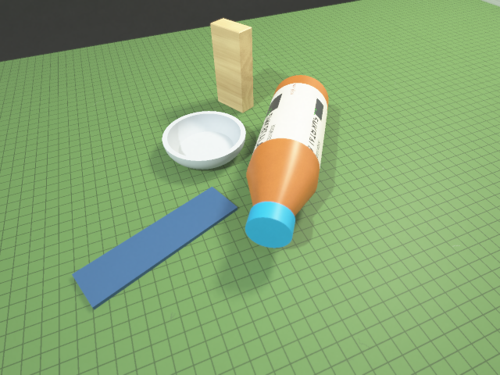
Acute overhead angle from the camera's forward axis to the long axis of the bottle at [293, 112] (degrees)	15 deg
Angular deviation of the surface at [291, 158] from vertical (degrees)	64 deg
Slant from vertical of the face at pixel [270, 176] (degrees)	64 deg
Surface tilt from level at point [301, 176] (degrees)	46 deg
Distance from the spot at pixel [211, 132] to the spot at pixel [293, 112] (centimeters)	9.8 centimeters
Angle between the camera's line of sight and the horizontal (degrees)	45 deg
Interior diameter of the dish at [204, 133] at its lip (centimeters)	6.5 centimeters
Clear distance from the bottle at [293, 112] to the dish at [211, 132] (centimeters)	1.6 centimeters
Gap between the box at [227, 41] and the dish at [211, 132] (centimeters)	3.1 centimeters
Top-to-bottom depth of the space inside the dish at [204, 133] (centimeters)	1.6 centimeters
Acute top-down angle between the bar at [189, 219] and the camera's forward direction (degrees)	49 deg
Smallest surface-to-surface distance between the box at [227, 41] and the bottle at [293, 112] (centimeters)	3.3 centimeters
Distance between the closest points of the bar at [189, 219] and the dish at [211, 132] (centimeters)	1.8 centimeters
